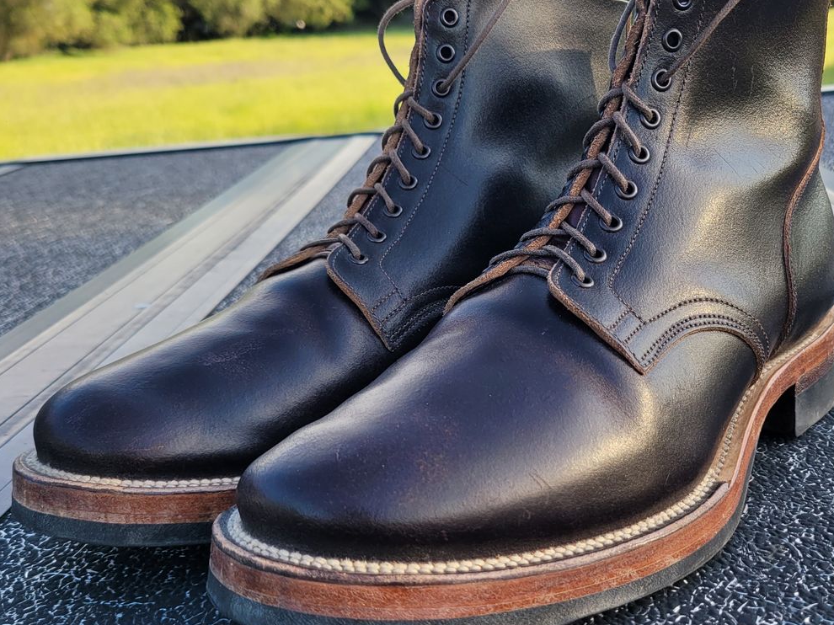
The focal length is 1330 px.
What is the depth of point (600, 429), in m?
0.42
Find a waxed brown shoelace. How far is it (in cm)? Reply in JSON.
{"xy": [602, 140], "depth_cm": 47.0}
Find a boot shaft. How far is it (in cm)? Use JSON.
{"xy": [704, 168], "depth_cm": 46.6}
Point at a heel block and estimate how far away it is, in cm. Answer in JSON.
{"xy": [805, 400], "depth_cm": 52.5}
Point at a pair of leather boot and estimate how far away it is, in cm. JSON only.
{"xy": [517, 352], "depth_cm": 43.1}
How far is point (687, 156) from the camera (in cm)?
46.5
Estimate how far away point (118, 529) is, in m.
0.45
